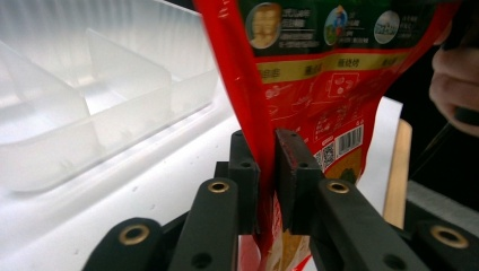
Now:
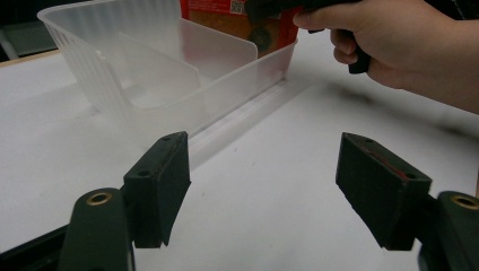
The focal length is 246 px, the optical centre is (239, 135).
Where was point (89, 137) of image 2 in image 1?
out of view
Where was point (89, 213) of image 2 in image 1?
on the gripper
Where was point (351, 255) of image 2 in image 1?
out of view
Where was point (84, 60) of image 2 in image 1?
out of view
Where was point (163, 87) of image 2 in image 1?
[53, 110]
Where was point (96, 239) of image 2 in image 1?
on the gripper
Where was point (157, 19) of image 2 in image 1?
[58, 28]
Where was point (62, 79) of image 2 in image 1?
out of view
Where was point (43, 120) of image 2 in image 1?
out of view
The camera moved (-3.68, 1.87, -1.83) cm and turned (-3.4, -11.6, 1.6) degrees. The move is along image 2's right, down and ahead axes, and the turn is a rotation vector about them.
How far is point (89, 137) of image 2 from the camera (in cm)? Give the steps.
Match in image 1: out of view, so can't triangulate
Depth ≈ 22.9 cm
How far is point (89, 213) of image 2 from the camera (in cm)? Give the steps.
Match in image 1: it moves with the camera, so can't triangulate
Depth ≈ 5.9 cm
